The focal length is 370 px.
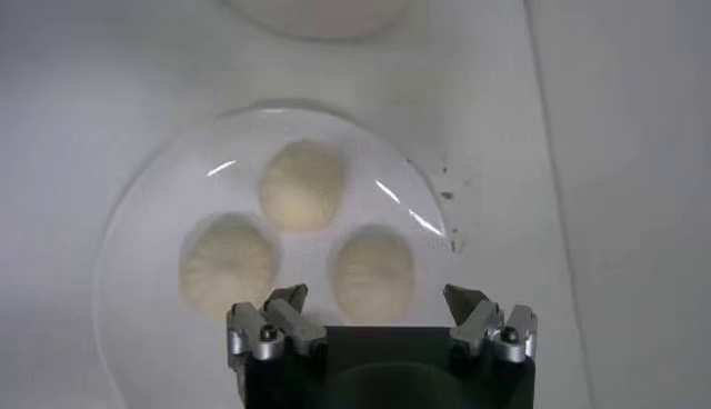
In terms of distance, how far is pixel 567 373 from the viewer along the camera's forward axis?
16.02 inches

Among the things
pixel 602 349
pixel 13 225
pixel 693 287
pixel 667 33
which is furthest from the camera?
pixel 667 33

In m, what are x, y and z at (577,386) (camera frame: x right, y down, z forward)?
(0.243, 0.198, 0.408)

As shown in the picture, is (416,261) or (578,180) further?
(578,180)

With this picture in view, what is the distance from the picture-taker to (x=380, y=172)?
37.8 centimetres

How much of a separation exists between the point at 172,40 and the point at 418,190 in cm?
28.9

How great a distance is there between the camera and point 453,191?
16.11 inches

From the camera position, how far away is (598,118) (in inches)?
18.70

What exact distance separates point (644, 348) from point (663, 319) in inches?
1.82

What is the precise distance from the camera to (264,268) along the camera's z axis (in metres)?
0.34

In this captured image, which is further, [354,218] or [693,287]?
[693,287]

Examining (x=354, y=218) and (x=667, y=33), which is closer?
(x=354, y=218)

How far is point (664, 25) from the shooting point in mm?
529

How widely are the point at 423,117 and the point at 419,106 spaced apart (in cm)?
1.4

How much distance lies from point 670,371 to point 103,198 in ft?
2.09

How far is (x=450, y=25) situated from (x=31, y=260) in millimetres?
492

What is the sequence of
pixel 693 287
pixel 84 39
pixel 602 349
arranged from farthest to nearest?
pixel 693 287 → pixel 602 349 → pixel 84 39

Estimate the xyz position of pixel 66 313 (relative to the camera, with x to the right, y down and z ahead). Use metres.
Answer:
(-0.243, 0.087, 0.302)

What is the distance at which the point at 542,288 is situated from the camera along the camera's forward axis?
41.8 centimetres

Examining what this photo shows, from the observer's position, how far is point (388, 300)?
1.194 feet

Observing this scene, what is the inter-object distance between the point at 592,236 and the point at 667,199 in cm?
13.0

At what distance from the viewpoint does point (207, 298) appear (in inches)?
12.77

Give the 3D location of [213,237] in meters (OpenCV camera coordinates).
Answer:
(-0.133, 0.026, 0.334)
